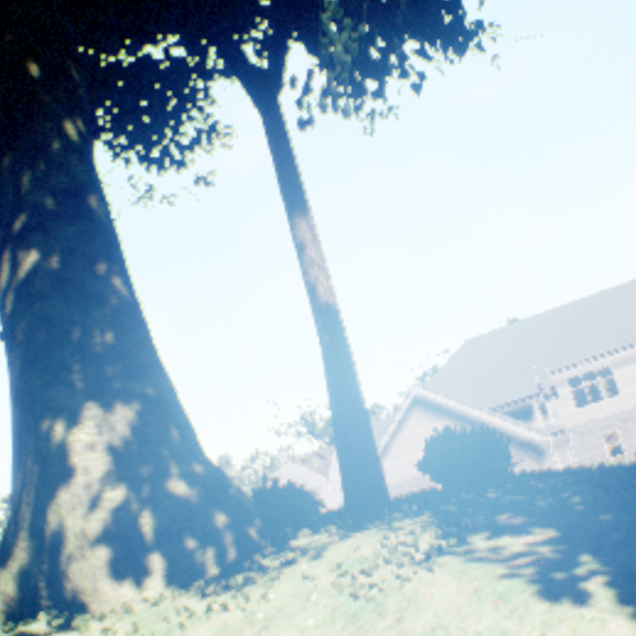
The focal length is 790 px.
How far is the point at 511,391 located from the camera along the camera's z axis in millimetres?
38610

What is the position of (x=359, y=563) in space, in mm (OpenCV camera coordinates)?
(549, 2970, 9372)

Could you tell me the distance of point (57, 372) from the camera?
1137 centimetres

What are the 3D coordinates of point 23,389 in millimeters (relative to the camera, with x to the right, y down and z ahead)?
(-3972, 1020, 11524)

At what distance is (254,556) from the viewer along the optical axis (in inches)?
445

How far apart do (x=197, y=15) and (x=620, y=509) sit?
1358 cm

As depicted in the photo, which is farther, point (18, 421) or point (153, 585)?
point (18, 421)

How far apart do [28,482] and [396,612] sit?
634 cm

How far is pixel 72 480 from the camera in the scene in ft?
36.0

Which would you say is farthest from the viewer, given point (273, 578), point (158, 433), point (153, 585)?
point (158, 433)

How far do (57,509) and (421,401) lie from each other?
2927cm

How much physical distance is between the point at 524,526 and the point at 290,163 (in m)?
9.99

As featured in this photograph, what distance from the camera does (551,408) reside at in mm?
45720

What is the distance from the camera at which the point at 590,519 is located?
8.96m

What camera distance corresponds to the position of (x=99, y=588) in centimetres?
1054

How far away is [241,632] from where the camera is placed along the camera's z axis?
824 cm

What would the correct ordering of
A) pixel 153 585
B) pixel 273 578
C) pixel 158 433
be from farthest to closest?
pixel 158 433 > pixel 153 585 > pixel 273 578

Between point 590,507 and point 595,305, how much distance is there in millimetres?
42268

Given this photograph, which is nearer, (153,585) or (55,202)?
(153,585)

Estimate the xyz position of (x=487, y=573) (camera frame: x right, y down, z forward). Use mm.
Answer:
(1796, 2681, 7956)

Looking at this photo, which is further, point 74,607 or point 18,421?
point 18,421

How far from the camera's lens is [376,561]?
366 inches

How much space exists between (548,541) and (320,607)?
2628mm
